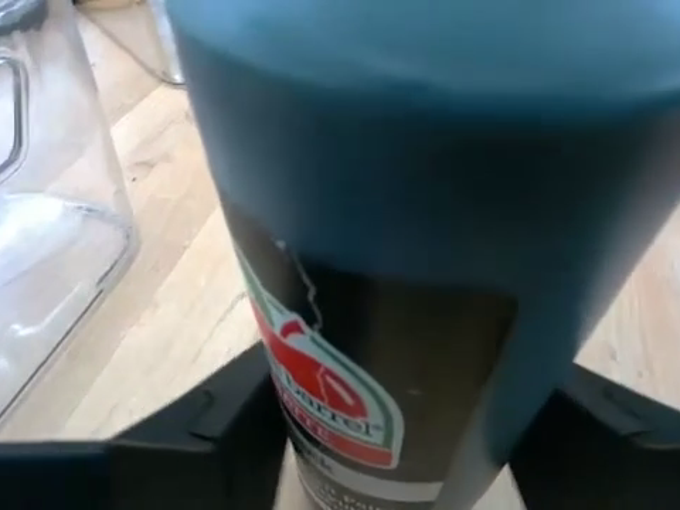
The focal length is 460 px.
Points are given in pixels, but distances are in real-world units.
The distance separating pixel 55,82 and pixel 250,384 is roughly 12.7 cm.
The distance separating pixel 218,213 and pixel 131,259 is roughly 4.5 cm.
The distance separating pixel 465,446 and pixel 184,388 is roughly 12.0 cm.
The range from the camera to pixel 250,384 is 7.5 cm.
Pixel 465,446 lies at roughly 6.5 cm from the camera.
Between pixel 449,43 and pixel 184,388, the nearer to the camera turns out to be pixel 449,43.
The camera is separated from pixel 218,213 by 22.3 cm.
